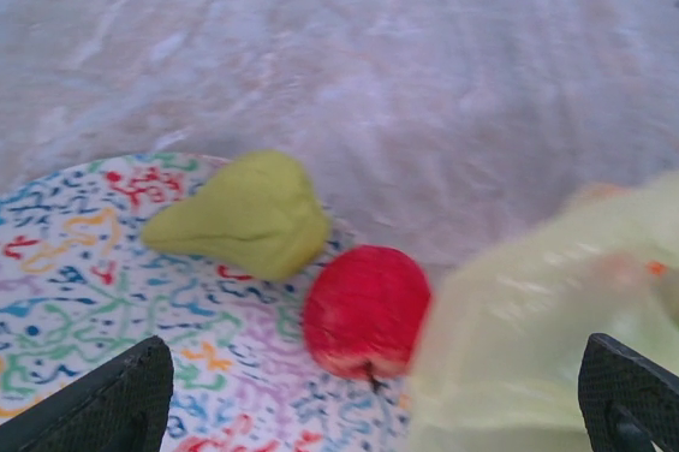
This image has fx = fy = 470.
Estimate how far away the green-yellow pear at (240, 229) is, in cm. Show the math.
Physical size ≈ 5.8 cm
Edges: (207, 182), (278, 281)
Apparent size = √((278 - 207)² + (281 - 182)²) = 122 px
Depth = focal length × physical size / apparent size = 470 × 5.8 / 122 = 22.3 cm
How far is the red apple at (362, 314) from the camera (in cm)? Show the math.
Physical size ≈ 6.3 cm
Edges: (341, 375), (387, 247)
Apparent size = √((387 - 341)² + (375 - 247)²) = 136 px
Depth = focal length × physical size / apparent size = 470 × 6.3 / 136 = 21.8 cm
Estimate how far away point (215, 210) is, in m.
0.216
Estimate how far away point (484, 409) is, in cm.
18.5
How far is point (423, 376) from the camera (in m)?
0.190
